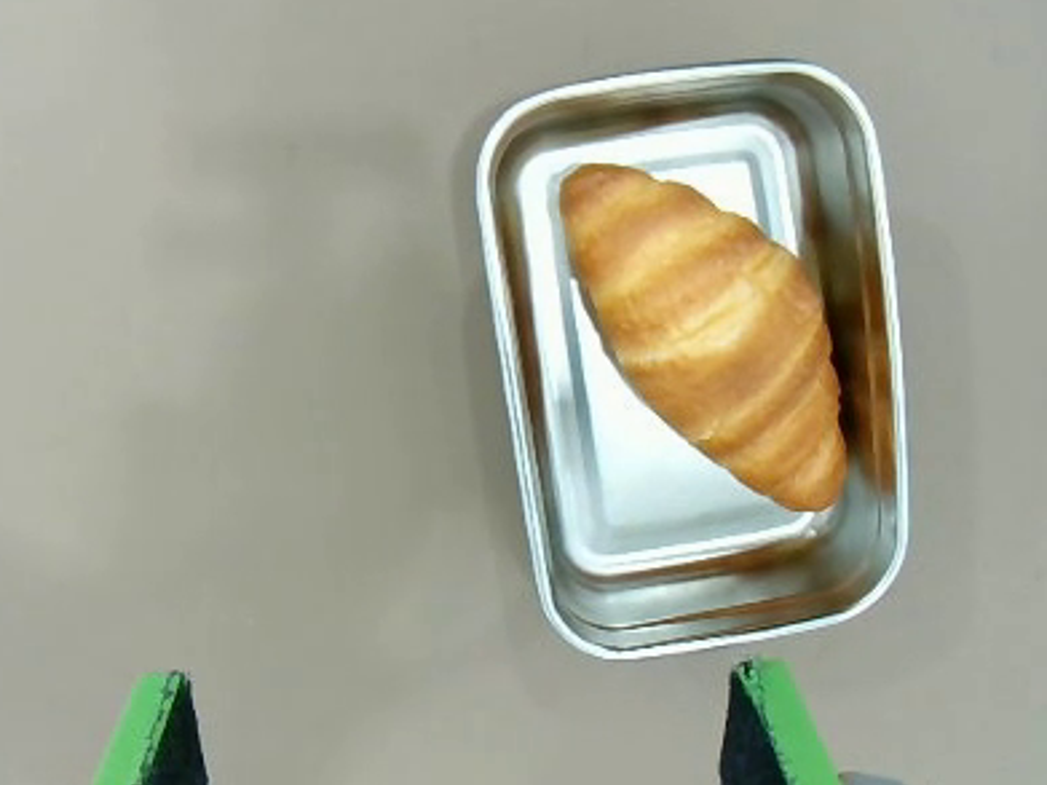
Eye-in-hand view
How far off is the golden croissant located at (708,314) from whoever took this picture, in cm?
29.3
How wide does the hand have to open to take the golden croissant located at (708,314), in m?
0.067
